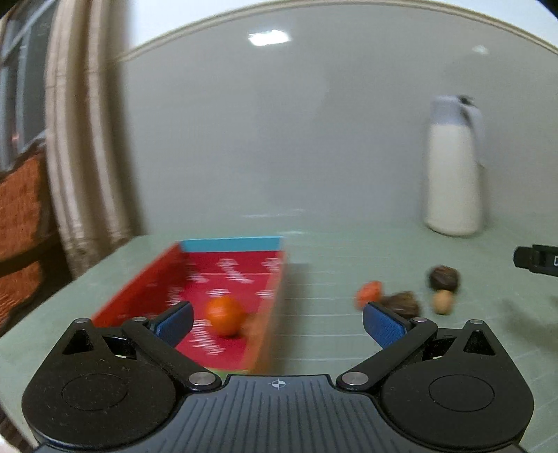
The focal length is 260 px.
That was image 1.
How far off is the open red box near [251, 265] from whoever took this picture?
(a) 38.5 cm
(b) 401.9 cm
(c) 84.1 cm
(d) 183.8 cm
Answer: a
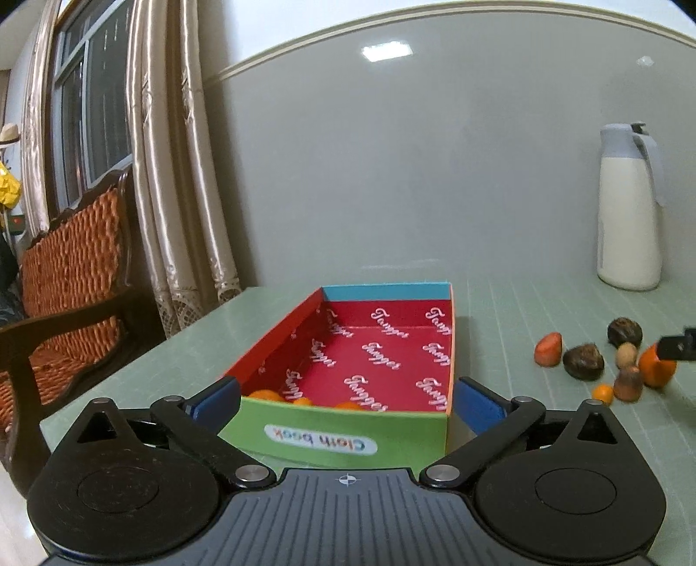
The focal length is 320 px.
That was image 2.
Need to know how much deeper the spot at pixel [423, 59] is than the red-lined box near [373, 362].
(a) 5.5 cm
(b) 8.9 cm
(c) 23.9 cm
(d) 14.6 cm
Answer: d
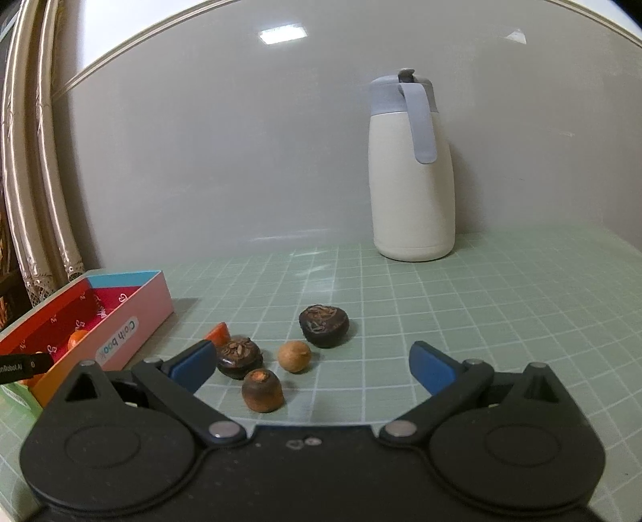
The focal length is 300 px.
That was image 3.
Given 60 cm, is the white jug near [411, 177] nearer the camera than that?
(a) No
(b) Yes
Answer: b
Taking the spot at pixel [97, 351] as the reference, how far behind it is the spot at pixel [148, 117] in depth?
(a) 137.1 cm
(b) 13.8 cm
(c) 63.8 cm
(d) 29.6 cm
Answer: d
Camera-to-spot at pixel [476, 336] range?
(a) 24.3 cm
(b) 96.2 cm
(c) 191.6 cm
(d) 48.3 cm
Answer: a
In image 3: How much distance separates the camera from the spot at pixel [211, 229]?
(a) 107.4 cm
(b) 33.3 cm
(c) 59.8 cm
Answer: c
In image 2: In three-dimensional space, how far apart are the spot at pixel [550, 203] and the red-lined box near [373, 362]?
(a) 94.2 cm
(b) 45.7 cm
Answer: b
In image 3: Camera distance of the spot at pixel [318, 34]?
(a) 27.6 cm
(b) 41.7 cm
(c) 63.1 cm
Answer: b
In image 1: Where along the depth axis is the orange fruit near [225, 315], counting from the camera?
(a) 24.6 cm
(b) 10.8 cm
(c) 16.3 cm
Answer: a
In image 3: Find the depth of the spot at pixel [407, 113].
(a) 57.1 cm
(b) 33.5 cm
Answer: b
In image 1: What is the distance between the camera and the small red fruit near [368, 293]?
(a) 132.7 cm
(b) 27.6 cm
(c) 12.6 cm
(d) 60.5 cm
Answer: b
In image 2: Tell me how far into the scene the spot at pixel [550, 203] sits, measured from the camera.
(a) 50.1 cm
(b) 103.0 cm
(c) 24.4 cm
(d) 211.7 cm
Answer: a
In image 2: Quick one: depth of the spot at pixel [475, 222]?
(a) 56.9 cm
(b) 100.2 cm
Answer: a
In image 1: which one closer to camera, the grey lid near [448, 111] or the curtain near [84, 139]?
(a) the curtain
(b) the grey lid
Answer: b
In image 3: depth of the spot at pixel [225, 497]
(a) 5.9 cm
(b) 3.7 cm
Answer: b
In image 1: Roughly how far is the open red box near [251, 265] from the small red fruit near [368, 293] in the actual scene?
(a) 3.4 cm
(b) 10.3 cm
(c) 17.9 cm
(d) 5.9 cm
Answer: c
